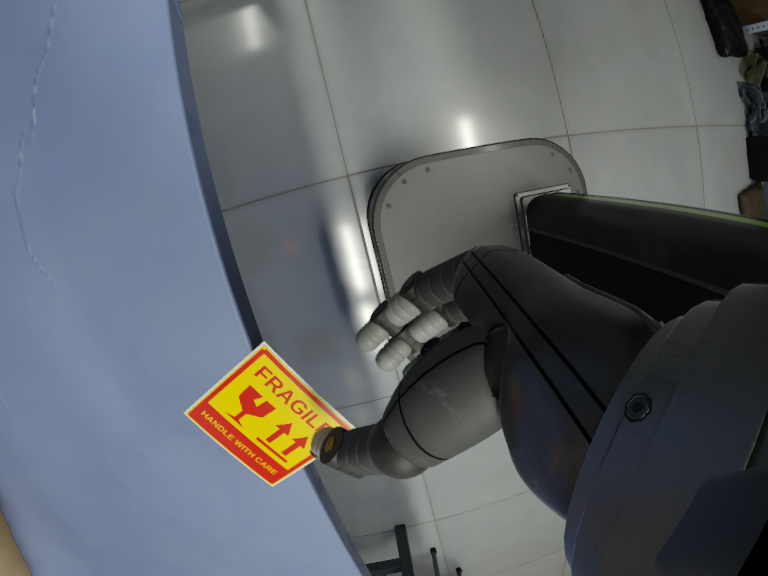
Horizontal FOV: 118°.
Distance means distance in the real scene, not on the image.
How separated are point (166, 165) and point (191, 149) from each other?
0.012m

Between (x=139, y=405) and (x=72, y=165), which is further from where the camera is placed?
(x=139, y=405)

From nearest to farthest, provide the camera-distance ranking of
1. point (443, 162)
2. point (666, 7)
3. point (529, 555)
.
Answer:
point (443, 162) → point (666, 7) → point (529, 555)

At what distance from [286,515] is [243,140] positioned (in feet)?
2.761

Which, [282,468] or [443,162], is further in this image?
[443,162]

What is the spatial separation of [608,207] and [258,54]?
2.701 feet

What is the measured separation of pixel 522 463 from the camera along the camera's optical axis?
0.061m

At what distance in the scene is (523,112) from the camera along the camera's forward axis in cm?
84.6

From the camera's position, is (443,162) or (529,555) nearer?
(443,162)

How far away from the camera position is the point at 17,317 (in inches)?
5.06

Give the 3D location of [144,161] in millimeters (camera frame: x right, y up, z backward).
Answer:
(-94, 50, -120)

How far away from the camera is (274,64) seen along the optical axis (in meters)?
0.762

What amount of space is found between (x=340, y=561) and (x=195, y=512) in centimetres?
9.2

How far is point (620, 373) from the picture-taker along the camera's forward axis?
4.9 centimetres

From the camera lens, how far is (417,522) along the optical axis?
118.6 centimetres

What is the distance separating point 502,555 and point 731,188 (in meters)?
1.811

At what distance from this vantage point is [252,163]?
0.823 metres

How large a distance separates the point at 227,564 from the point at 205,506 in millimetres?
62

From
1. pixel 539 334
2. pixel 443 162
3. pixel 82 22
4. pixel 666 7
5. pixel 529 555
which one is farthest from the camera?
pixel 529 555

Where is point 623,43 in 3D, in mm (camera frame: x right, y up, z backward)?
(730, 745, -803)

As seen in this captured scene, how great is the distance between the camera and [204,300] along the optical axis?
0.138 meters

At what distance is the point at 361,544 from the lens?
47.10 inches

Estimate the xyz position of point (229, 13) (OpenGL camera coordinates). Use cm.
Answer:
(-38.9, 69.0, -70.7)
